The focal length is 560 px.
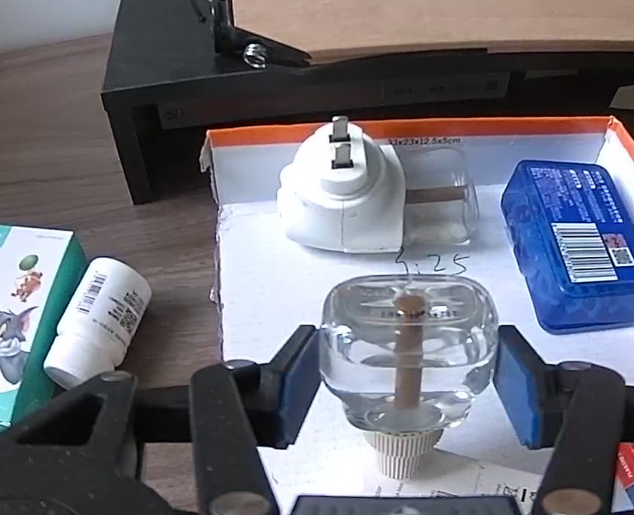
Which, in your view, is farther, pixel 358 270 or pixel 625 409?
pixel 358 270

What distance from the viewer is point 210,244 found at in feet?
0.935

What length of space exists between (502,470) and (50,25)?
0.457 metres

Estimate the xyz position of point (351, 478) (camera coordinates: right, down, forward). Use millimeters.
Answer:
(11, 87, 210)

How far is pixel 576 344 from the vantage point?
24.5 cm

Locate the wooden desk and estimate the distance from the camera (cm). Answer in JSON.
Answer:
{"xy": [32, 164], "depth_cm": 32.1}

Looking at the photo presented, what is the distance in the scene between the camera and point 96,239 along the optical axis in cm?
28.6

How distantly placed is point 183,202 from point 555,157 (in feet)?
0.679

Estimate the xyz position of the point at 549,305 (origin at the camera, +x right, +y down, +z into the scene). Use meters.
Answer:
(0.105, 0.023, 0.242)

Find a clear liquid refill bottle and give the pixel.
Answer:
[407, 352]

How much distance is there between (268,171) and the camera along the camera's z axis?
0.280m

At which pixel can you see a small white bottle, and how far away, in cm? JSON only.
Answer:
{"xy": [100, 322], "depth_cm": 22.1}

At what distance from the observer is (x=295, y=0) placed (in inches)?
9.43

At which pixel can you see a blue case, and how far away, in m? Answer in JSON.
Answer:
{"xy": [580, 243], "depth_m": 0.242}

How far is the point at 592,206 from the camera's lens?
0.257m

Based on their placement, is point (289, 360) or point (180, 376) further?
point (180, 376)

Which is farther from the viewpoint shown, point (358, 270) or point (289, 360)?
point (358, 270)

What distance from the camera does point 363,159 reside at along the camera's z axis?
8.89 inches

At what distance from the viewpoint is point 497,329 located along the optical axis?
13.1 centimetres

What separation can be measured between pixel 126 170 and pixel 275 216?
8.3 cm
